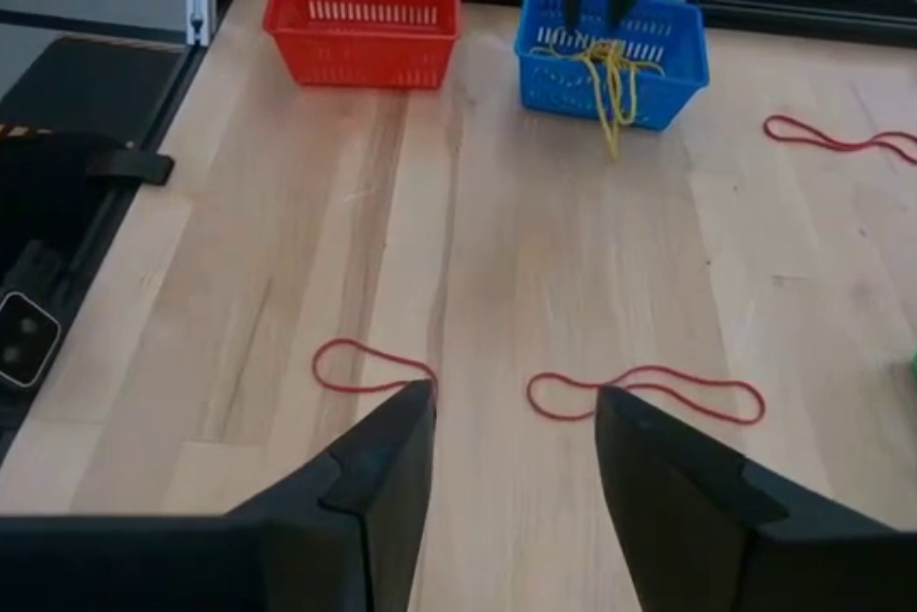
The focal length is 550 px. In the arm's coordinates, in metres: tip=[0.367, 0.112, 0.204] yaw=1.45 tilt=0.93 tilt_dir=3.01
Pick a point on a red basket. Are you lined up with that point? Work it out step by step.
Red basket: at (376, 43)
Going straight down, the gripper lands at: (483, 566)
Offset right in the picture ≈ -0.083 m
Offset up in the picture ≈ 0.365 m
Picture right, in the arm's axes = (cos(yaw), sin(yaw)) = (cos(1.45), sin(1.45)) = (0.121, 0.993)
Picture up, in the arm's axes = (-sin(yaw), cos(yaw)) = (-0.993, 0.121)
Move = offset right * picture right + offset up * picture up = -0.083 * (0.121, 0.993) + 0.365 * (-0.993, 0.121) = (-0.372, -0.038) m
New position = tip + move = (0.367, 0.112) + (-0.372, -0.038) = (-0.005, 0.074) m
Distance to move = sqrt((-0.372)^2 + (-0.038)^2) = 0.374 m
Lined up (within 0.02 m)? 0.374 >= 0.02, so no
